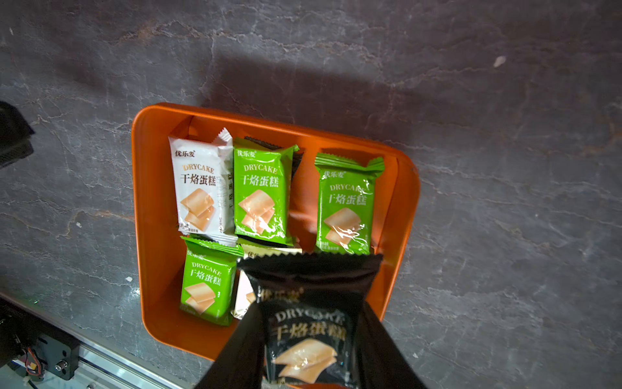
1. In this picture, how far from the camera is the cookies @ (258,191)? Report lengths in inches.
The cookies @ (258,191) sits about 6.8 inches away.
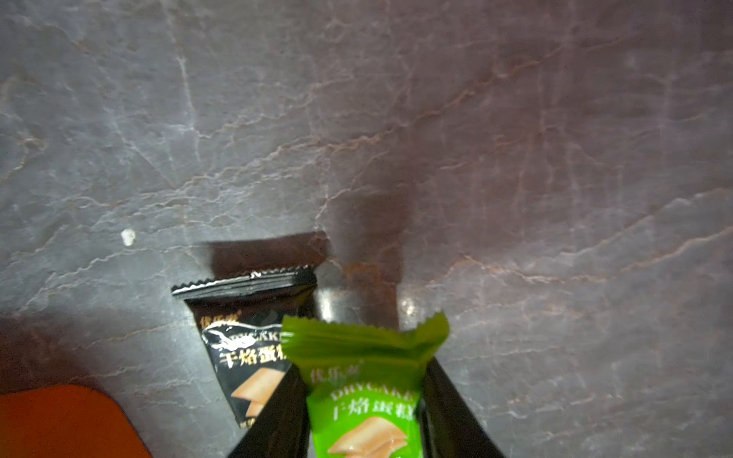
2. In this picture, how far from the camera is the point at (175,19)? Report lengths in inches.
The point at (175,19) sits about 3.3 inches away.
